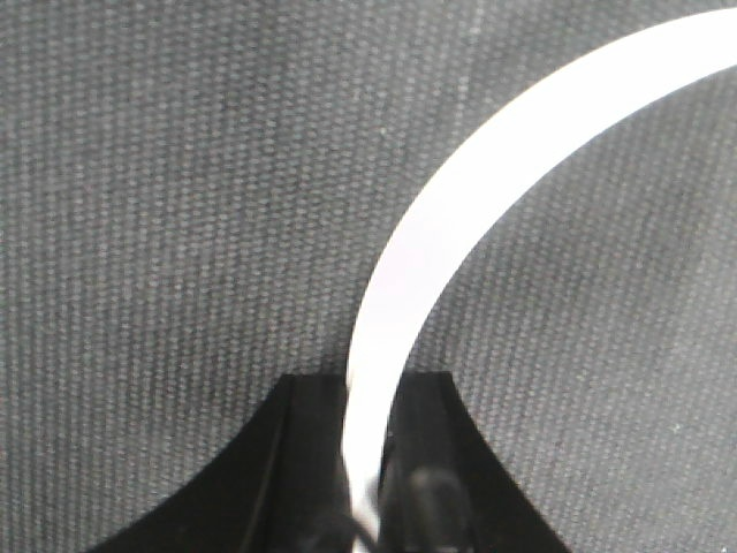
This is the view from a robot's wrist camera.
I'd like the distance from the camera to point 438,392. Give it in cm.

9.8 cm.

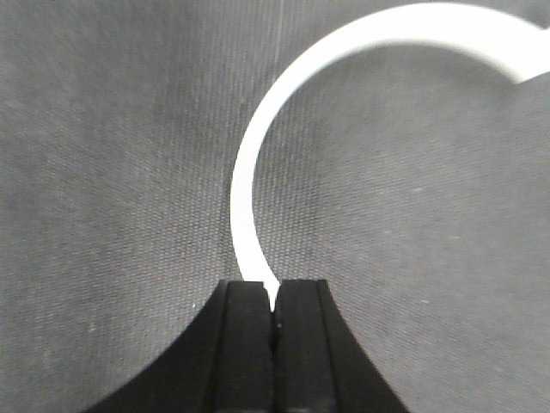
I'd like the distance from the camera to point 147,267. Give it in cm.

20.8 cm.

